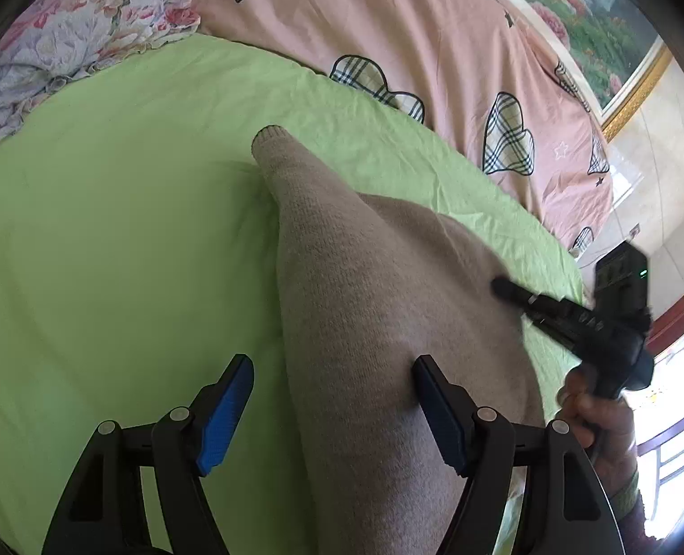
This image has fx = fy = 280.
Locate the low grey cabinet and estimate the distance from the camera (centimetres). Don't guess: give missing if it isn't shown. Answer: missing
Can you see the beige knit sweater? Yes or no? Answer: yes
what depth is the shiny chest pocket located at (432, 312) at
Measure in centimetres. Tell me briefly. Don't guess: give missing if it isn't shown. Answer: missing
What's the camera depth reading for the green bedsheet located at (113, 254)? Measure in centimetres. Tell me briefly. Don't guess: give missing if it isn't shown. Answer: Looking through the camera, the green bedsheet located at (113, 254) is about 12.2 cm away.
